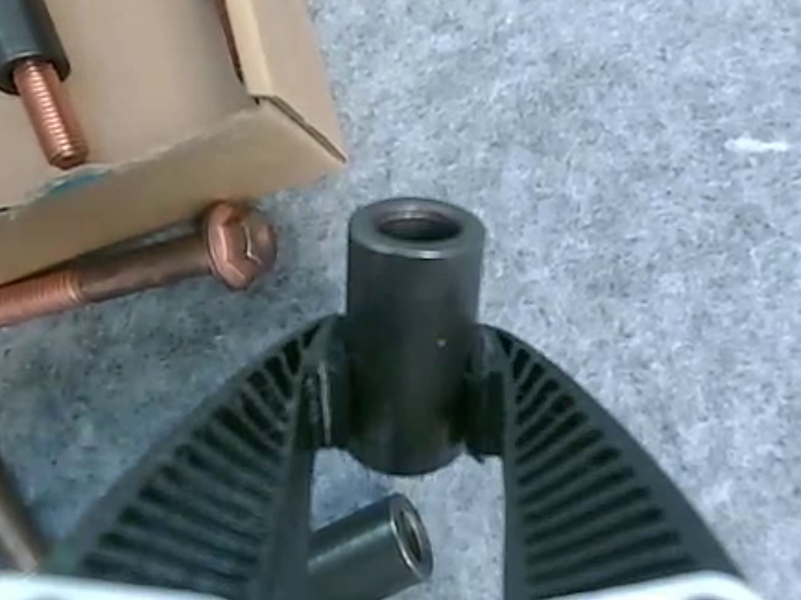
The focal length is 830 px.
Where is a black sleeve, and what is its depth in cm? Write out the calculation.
Position in the image: (418, 318)
Endpoints: (401, 473), (418, 198)
Span in pixels = sqrt((418 - 401)^2 + (473 - 198)^2) = 276 px
Physical span ≈ 4.0 cm
Depth = focal length * physical span / span in pixels = 830 * 4.0 / 276 = 12.0 cm
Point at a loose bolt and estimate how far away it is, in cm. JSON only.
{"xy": [122, 268], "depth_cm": 19.6}
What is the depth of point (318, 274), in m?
0.198
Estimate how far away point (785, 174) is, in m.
0.184
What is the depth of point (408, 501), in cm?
17.7
